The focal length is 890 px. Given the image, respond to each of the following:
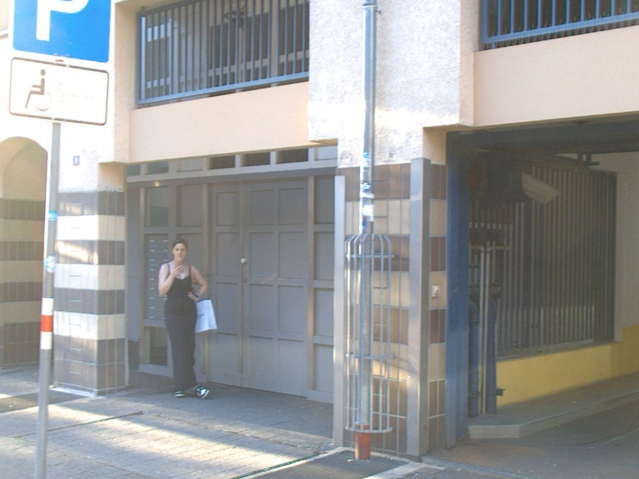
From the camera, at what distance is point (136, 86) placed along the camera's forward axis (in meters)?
9.06

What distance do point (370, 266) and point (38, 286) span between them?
6.50 meters

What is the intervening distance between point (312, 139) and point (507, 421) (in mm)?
2673

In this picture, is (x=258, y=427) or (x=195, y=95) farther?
(x=195, y=95)

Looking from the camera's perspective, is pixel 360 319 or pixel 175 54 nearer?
pixel 360 319

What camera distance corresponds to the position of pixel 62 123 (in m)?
5.09

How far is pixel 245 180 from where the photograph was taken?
9.66 metres

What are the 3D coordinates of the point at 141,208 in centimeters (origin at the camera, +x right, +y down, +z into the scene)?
(-218, -36, 1092)

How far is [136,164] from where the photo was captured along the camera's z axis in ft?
29.9

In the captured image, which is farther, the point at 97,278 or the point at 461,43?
the point at 97,278

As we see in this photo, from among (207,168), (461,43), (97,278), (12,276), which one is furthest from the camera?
(12,276)

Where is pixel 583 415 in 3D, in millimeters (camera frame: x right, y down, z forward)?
(2302, 1465, 7818)

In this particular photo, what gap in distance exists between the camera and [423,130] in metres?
6.47

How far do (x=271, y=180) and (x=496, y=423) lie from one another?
365 cm

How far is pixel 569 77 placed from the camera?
588 cm

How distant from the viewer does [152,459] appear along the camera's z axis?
21.7 feet

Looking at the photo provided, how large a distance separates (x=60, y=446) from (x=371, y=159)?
10.6 ft

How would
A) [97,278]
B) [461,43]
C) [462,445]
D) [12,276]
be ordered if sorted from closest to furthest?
1. [461,43]
2. [462,445]
3. [97,278]
4. [12,276]

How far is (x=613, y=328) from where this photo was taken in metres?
9.88

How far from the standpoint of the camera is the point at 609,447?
681 centimetres

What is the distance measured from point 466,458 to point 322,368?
2766 mm

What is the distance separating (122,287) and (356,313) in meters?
3.44

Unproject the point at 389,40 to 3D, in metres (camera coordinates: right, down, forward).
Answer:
(0.52, -1.40, 6.67)
